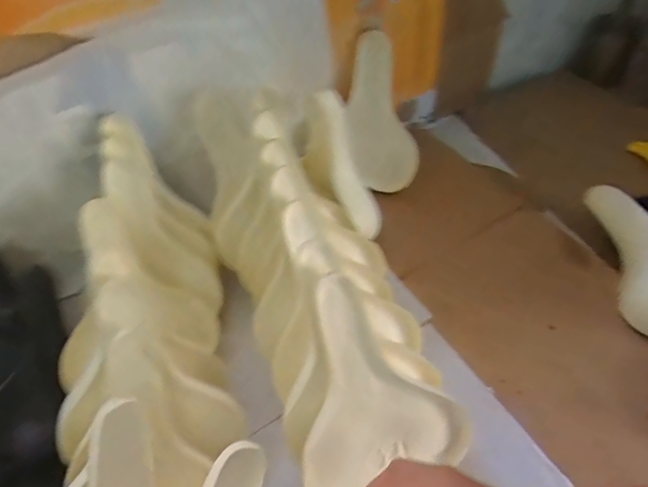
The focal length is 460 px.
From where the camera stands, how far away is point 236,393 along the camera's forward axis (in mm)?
566

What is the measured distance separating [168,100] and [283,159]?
0.206 m

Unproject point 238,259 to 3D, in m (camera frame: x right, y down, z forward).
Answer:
(-0.123, 0.024, 0.656)

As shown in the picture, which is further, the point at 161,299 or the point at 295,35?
the point at 295,35

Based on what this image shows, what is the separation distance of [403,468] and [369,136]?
1.734 feet

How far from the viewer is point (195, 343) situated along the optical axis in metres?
0.578

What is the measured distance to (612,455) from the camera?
0.533 m

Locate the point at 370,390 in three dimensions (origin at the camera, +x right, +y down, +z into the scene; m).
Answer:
(0.051, 0.162, 0.505)

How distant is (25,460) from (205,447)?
0.203m

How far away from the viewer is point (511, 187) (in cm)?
82.9

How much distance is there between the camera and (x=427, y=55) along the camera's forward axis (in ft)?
2.579

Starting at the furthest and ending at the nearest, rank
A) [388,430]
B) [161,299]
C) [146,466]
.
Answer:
1. [161,299]
2. [388,430]
3. [146,466]

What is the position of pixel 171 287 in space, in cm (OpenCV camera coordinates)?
(-20.3, 5.9, 60.8)

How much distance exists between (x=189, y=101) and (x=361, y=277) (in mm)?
357

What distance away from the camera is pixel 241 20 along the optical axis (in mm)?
623

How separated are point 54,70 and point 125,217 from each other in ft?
0.701

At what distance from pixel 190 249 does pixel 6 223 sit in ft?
0.887

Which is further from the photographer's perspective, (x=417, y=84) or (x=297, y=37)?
(x=417, y=84)

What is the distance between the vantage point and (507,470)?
19.64 inches

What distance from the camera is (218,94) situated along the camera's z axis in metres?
0.666

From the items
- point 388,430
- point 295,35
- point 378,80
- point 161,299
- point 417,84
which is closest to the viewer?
point 388,430

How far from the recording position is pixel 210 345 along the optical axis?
599mm

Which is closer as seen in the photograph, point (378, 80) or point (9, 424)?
point (9, 424)
